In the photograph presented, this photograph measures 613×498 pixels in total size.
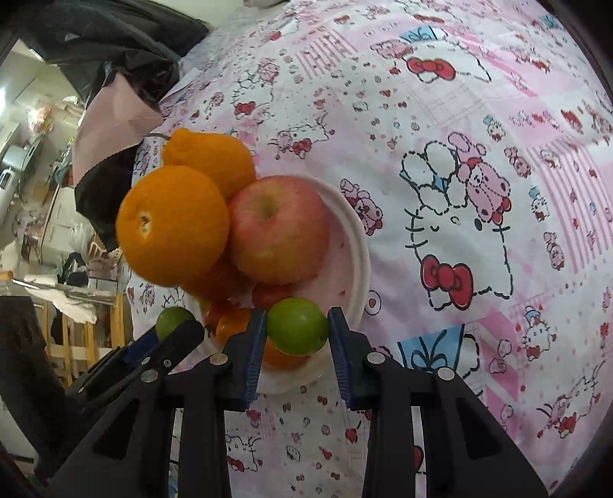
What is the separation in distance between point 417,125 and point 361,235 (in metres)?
0.121

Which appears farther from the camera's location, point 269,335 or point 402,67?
point 402,67

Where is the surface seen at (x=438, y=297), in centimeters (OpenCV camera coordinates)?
(10.1, 3.1, 14.5)

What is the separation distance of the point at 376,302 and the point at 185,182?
5.96 inches

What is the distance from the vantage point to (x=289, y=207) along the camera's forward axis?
0.503 feet

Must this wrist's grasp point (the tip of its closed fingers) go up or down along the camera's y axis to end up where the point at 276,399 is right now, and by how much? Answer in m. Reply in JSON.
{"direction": "down", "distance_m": 0.095}

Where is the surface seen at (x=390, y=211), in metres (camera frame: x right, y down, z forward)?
(0.075, -0.035, 0.176)

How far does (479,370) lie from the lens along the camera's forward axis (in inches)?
4.42

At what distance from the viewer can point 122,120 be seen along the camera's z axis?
37.8 centimetres

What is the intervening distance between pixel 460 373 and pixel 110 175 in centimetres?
62.4

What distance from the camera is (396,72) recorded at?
180 millimetres

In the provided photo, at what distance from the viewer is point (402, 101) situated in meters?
0.178

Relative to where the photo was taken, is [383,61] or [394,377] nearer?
[394,377]

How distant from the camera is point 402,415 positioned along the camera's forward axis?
0.050m

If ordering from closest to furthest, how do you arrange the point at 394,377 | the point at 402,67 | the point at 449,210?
the point at 394,377
the point at 449,210
the point at 402,67

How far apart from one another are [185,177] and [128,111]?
0.537 meters

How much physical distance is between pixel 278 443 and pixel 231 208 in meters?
0.215

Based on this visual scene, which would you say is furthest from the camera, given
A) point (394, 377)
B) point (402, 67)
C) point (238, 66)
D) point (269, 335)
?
point (238, 66)

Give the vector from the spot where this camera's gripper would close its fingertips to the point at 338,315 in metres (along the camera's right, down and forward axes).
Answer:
(0.020, -0.006, -0.016)

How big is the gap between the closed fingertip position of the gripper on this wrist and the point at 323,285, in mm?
65

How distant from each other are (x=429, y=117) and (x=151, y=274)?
0.817 feet

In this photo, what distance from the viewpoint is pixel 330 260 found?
191 mm

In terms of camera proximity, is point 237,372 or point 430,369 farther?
point 430,369

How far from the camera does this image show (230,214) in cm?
16.0

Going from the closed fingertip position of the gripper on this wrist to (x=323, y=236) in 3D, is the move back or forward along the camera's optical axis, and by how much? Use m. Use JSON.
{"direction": "forward", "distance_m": 0.035}

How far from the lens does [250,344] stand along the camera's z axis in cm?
8.9

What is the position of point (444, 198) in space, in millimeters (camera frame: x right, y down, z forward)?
(114, -44, 153)
